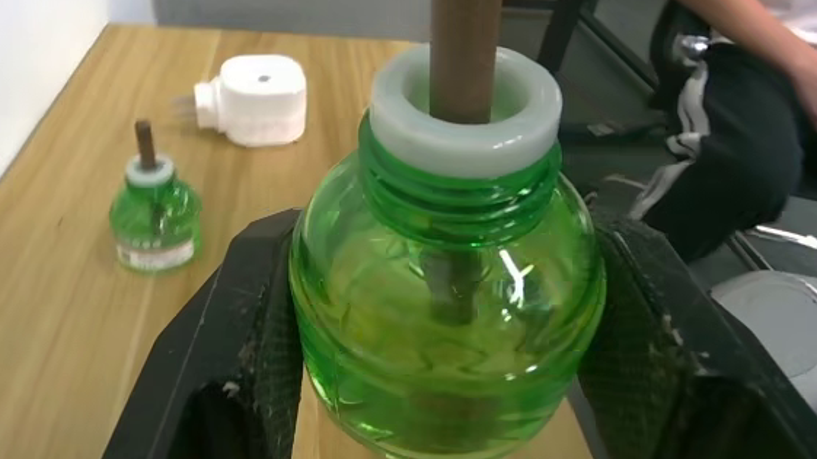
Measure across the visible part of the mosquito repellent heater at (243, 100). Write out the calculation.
Physical size ≈ 6.0 cm
Endpoints: (243, 56), (243, 146)
Size in the image = 146 - 56 = 90 px
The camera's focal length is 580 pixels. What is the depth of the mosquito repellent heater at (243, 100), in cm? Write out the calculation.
Depth = focal length * physical size / size in the image = 580 * 6.0 / 90 = 38.7 cm
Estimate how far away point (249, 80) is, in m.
0.368
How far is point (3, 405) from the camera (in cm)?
23.6
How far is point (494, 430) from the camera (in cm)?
7.7
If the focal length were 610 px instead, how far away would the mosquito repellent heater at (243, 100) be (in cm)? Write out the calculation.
Depth = focal length * physical size / size in the image = 610 * 6.0 / 90 = 40.7 cm
